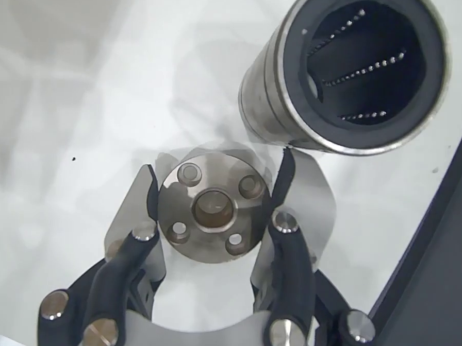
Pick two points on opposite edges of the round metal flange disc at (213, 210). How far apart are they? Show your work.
Actual span ≈ 5.1 cm
Opposite edges: (213, 152), (213, 262)
Span in the image = 262 − 152 = 110 px
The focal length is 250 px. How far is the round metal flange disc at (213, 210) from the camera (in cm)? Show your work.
Distance = focal length × actual span / span in the image = 250 × 5.1 / 110 = 11.6 cm
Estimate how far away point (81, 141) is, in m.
0.139
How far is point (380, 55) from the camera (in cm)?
7.6
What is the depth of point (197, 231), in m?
0.114
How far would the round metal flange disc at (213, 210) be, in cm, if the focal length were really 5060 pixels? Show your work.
Distance = focal length × actual span / span in the image = 5060 × 5.1 / 110 = 234.6 cm
